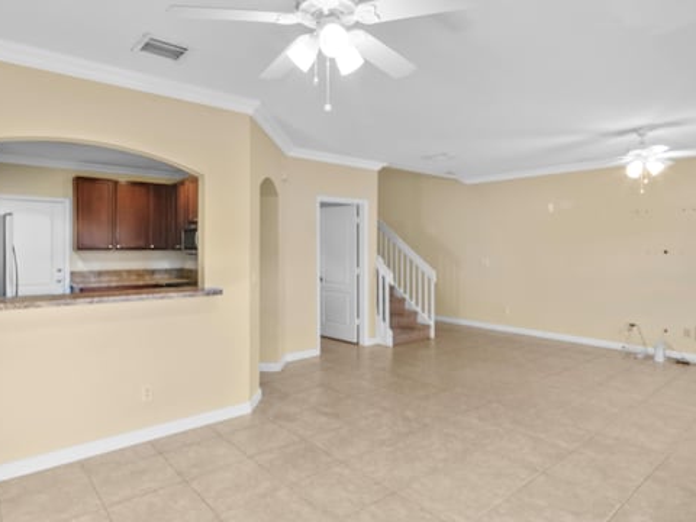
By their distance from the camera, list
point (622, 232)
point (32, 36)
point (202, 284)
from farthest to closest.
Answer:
point (622, 232) > point (202, 284) > point (32, 36)

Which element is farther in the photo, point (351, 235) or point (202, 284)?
point (351, 235)

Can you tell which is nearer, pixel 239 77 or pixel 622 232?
pixel 239 77

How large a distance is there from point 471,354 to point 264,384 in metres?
3.02

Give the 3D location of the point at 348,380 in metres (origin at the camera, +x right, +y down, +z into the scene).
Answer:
(0.00, 1.33, 4.99)

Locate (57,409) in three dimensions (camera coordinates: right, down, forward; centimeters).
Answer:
(-199, 102, 299)

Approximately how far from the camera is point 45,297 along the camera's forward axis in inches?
120

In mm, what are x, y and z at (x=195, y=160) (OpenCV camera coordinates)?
(-1253, -822, 3617)

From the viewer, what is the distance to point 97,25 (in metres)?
2.51

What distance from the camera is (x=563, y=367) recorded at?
5.68 meters

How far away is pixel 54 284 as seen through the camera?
5.83 metres

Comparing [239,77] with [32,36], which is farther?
[239,77]

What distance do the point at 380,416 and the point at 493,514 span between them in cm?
150

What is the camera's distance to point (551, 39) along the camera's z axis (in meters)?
2.78

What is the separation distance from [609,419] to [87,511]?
4.07 meters

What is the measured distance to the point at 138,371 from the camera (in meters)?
3.36

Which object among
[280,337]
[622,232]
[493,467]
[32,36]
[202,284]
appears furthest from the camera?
[622,232]

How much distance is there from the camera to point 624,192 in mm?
6548

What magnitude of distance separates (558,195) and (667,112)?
3013 millimetres

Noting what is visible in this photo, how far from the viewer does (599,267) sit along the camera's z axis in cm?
679

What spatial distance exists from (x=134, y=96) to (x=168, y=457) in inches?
105

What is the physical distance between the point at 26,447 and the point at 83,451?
0.35 m

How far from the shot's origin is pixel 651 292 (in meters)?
6.34
